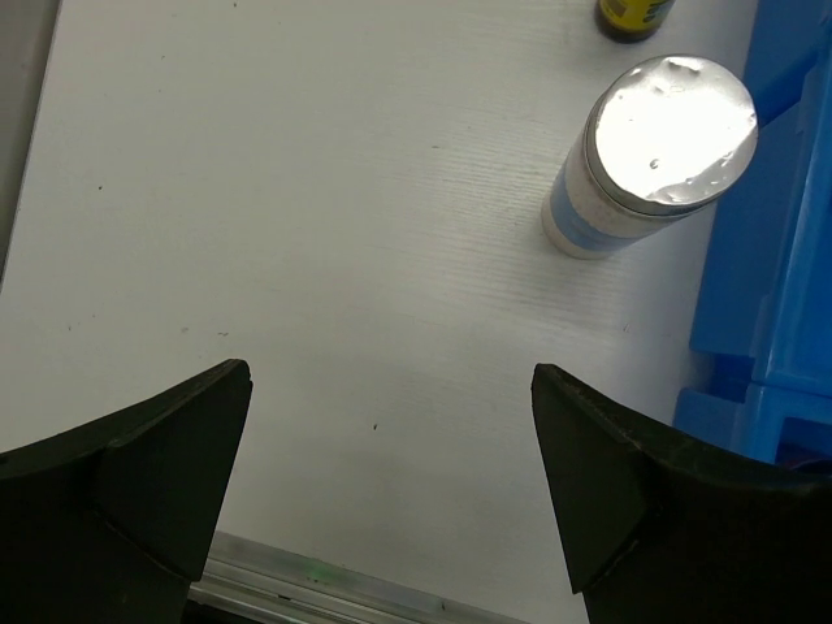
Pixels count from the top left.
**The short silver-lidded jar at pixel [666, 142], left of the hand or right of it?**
right

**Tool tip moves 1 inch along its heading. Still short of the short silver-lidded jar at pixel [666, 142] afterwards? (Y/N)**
Y

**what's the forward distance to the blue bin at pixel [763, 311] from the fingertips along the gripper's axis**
61 millimetres

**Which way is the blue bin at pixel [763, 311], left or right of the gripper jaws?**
right

